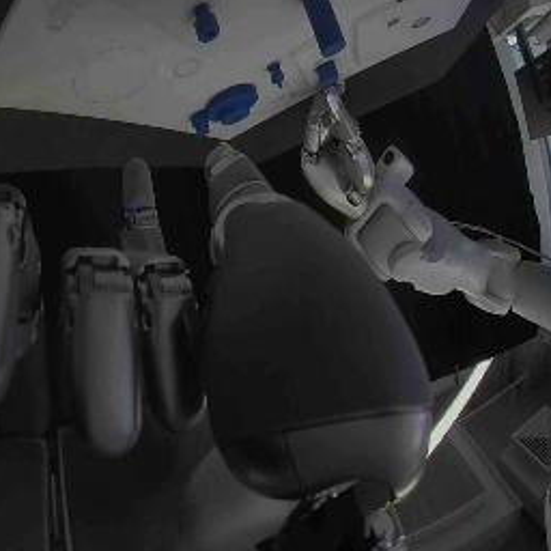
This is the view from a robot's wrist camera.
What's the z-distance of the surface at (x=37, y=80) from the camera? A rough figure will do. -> 5 inches.
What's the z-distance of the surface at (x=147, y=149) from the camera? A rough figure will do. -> 13 inches.
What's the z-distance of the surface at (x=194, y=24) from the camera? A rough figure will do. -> 5 inches.
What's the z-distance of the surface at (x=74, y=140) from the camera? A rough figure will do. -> 9 inches.
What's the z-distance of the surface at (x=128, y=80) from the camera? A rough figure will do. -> 7 inches.
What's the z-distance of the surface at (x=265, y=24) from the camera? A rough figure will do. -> 6 inches.
